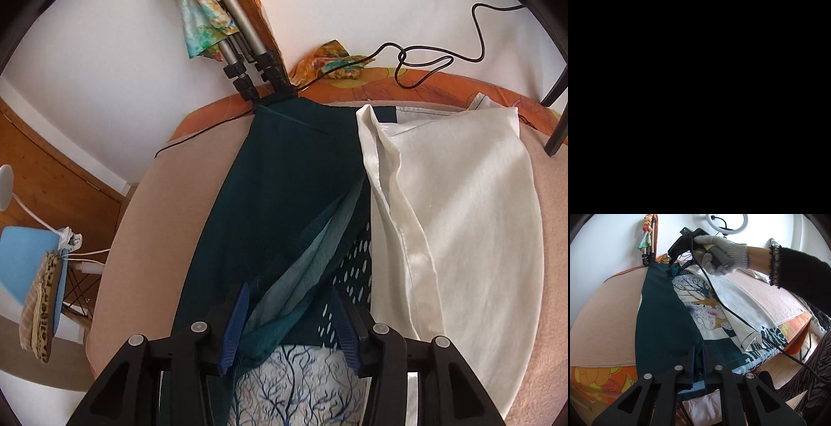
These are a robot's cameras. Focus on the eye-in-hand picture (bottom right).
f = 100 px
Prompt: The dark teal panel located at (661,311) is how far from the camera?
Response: 0.16 metres.

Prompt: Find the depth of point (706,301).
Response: 0.20 metres.

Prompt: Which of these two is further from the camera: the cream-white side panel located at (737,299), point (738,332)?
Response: The cream-white side panel located at (737,299).

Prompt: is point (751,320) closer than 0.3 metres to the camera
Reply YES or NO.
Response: YES.

